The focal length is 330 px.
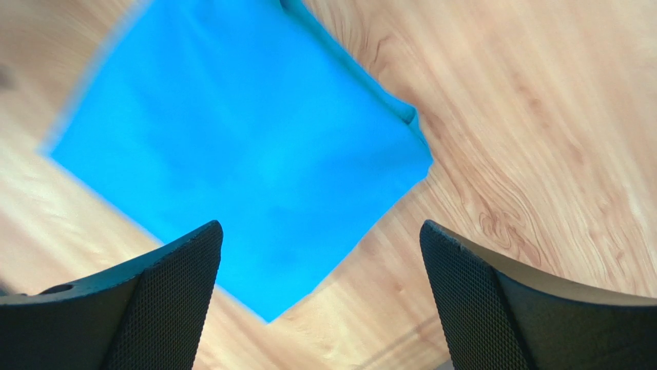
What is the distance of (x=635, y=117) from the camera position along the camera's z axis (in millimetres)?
274

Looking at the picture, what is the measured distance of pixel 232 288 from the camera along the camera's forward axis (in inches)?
11.45

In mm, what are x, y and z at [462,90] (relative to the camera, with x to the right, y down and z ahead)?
(110, -74, 261)

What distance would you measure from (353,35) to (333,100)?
51 millimetres

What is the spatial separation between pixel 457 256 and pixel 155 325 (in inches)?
3.60

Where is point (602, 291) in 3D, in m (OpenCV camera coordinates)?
(0.058, 0.022, 0.068)

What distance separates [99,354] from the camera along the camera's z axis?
0.222 feet

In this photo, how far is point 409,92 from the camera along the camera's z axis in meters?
0.26

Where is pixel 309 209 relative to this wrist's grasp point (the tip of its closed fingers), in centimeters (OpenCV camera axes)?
(-1.1, 0.4, 12.3)

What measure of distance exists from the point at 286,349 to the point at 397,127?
22.8cm

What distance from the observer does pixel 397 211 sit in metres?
0.28

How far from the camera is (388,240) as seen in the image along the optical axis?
29.1 cm

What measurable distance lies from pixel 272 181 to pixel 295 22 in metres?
0.12

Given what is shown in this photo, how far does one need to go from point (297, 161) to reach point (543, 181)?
21.2cm

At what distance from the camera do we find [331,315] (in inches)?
12.06

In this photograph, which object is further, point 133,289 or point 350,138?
point 350,138

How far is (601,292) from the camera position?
67 millimetres

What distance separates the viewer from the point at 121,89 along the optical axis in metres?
0.24

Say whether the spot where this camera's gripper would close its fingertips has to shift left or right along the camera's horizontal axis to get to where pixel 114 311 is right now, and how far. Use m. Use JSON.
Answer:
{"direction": "left", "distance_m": 0.046}

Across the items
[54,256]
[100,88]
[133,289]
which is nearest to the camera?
[133,289]

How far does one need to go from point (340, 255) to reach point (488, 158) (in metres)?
0.15

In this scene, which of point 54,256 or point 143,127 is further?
point 54,256

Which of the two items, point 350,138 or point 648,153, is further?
point 648,153

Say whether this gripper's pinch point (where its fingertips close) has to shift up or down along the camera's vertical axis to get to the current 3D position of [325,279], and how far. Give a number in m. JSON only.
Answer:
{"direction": "down", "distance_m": 0.068}

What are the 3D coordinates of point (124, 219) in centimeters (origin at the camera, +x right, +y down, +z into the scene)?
(-16.5, 2.9, 27.2)

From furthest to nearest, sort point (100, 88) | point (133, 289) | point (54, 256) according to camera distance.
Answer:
point (54, 256), point (100, 88), point (133, 289)

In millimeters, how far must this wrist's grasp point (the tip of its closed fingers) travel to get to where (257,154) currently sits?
127
